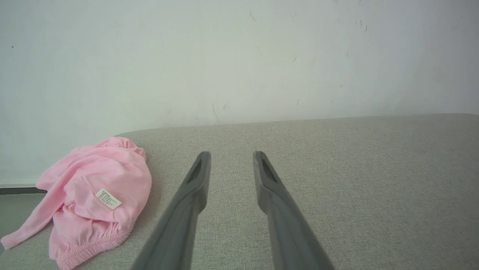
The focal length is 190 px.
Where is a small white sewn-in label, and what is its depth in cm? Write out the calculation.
Pixel: (105, 197)
Edge pixels: (98, 191), (117, 206)
Span in pixels = sqrt((117 - 98)^2 + (206 - 191)^2) = 24 px
True span ≈ 2.8 cm
Distance = focal length * true span / span in pixels = 190 * 2.8 / 24 = 22.2 cm
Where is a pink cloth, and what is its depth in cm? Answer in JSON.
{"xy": [105, 166], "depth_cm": 24.9}
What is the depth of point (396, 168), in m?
0.292
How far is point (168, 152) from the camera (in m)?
0.369
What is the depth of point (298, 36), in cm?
47.9
